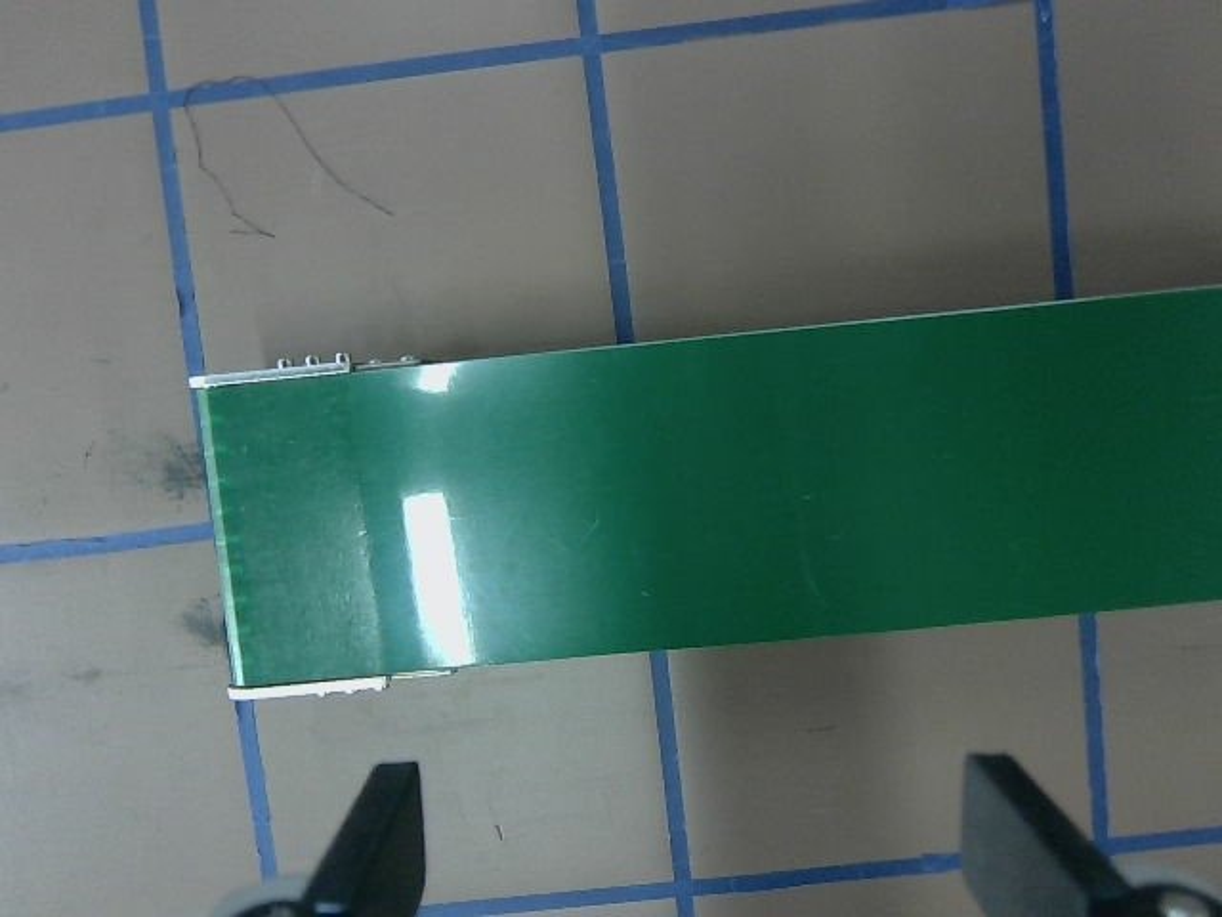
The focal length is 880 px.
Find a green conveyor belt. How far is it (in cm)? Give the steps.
Position in the image: (999, 463)
Edges: (708, 339), (738, 643)
Size in the image = √((738 - 708)² + (643 - 339)²) = 305 px
Actual size ≈ 15.1 cm
Distance from the camera = focal length × actual size / size in the image = 880 × 15.1 / 305 = 43.6 cm
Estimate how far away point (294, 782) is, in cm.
51.4
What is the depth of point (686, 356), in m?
0.428
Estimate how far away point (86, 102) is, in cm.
49.0
